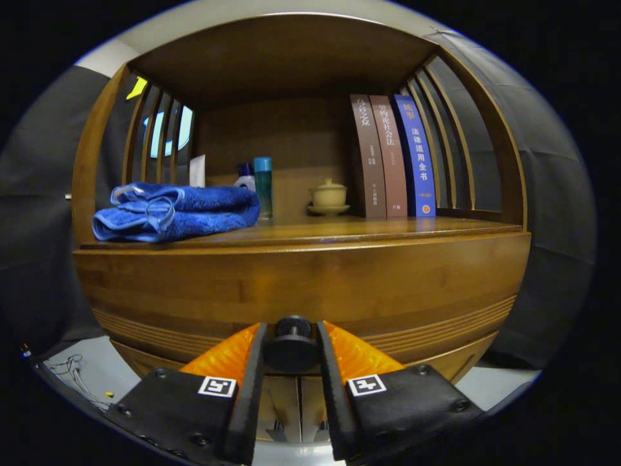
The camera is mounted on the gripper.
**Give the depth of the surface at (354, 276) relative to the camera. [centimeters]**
About 14 centimeters

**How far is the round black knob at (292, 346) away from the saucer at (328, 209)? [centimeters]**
About 32 centimeters

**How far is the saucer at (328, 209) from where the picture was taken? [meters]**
About 0.40 meters

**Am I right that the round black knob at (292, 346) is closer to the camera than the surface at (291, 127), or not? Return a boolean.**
True

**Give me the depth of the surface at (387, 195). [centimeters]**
About 33 centimeters

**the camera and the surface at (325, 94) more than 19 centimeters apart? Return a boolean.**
True

